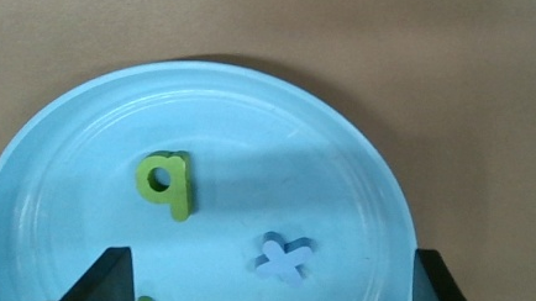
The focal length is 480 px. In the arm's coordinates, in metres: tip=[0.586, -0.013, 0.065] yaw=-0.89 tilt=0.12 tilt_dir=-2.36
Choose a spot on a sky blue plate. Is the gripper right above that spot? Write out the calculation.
Sky blue plate: pixel (194, 220)
Where the gripper would land: (279, 196)
Error right in the picture ≈ -0.042 m
Error up in the picture ≈ -0.012 m
Picture right, in the arm's axes = (cos(yaw), sin(yaw)) = (cos(-0.89), sin(-0.89)) = (0.629, -0.777)
Picture up, in the arm's axes = (-sin(yaw), cos(yaw)) = (0.777, 0.629)
Move = error right · picture right + error up · picture up = -0.042 · (0.629, -0.777) + (-0.012) · (0.777, 0.629) = (-0.036, 0.025) m
Target = tip + move = (0.586, -0.013) + (-0.036, 0.025) = (0.550, 0.012) m
Distance to move = √((-0.036)² + 0.025²) = 0.044 m
Lined up (within 0.02 m)? 0.044 ≥ 0.02, so no
